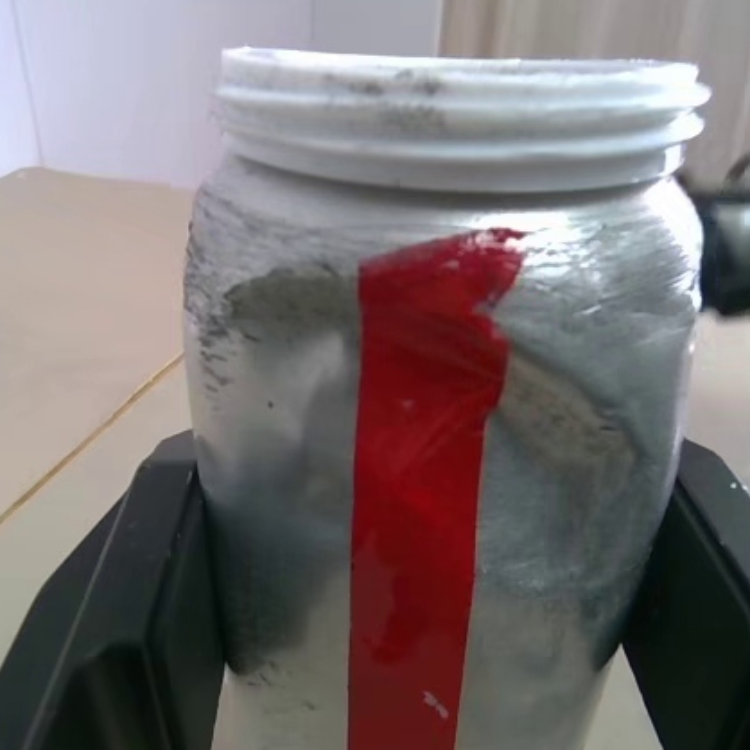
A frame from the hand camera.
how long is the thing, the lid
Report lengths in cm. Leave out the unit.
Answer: 4.2
